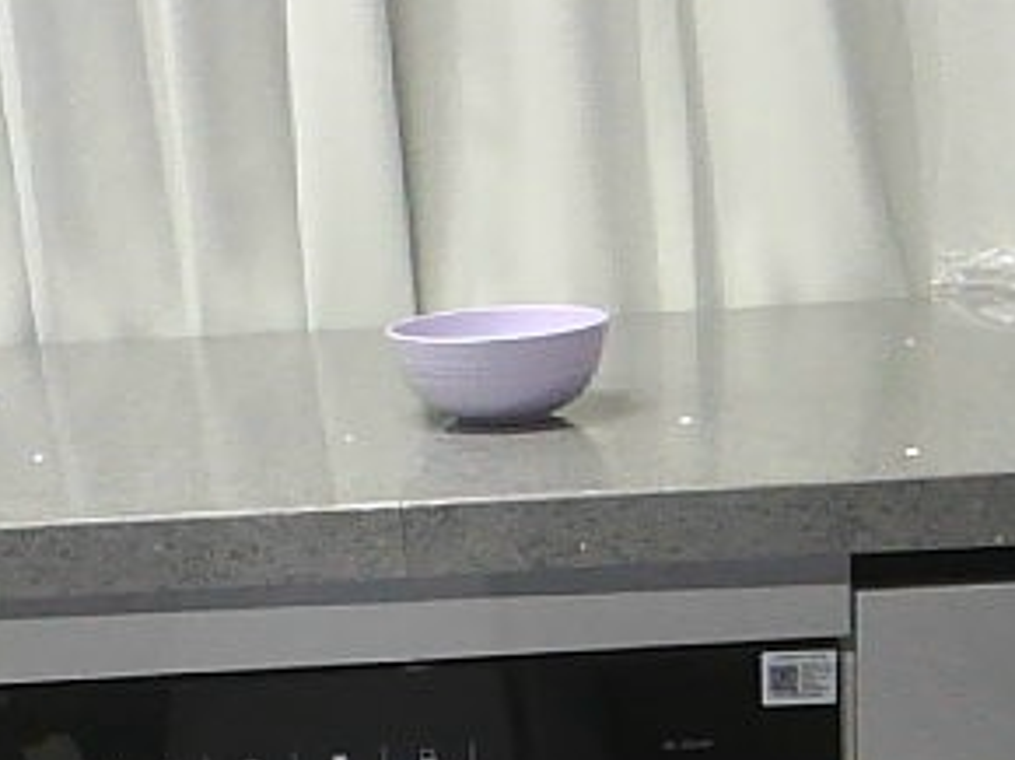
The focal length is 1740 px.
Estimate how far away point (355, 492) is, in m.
0.895
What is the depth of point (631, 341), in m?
1.319
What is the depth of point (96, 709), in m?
0.918
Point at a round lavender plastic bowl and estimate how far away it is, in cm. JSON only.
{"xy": [488, 362], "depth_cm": 98.3}
